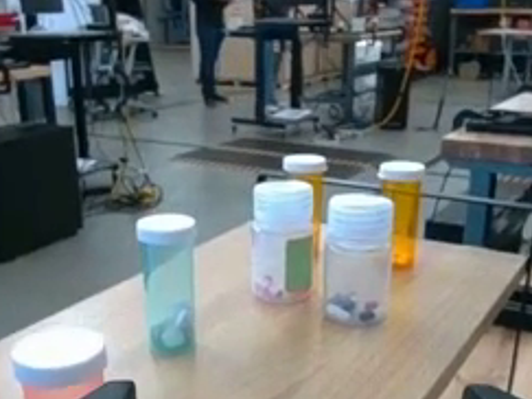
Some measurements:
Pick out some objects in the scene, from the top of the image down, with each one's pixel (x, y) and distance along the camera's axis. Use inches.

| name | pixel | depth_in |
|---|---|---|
| clear pill bottle | [311, 169] | 17.4 |
| clear pill bottle | [401, 180] | 16.6 |
| clear pill bottle | [283, 242] | 14.9 |
| clear pill bottle | [167, 242] | 12.5 |
| clear pill bottle | [357, 270] | 14.0 |

